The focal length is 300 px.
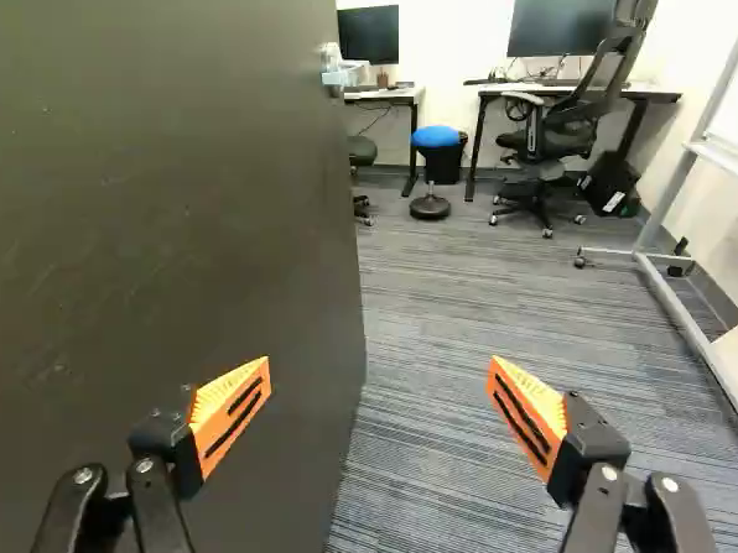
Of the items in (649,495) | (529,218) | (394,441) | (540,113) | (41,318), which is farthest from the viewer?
(529,218)

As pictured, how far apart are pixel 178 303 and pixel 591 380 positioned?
140.5cm

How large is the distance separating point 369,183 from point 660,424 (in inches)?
105.51

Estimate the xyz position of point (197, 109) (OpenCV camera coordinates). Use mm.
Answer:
(-138, -134, 246)

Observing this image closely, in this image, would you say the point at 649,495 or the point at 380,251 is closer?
the point at 649,495

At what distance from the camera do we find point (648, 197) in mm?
2068

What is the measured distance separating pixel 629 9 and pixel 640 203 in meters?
1.238

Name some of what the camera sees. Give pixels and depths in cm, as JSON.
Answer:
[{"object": "wheeled whiteboard stand", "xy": [656, 215], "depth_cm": 147.4}, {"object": "office chair", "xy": [539, 150], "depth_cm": 180.1}, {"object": "metal handle", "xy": [333, 68], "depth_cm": 52.8}, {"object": "blue-topped stool", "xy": [437, 136], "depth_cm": 197.0}]

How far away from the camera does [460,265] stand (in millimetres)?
1793

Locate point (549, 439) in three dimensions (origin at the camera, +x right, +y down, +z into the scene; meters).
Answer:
(0.074, 0.067, 0.116)

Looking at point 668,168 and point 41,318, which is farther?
point 668,168

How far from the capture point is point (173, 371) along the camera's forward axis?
0.767ft

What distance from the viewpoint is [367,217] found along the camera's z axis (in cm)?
228.7

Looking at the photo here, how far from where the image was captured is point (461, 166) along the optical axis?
2985mm

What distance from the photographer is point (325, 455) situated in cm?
67.9

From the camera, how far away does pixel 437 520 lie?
78.7 centimetres

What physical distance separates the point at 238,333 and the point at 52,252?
7.25 inches

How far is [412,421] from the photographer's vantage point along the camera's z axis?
3.361 ft
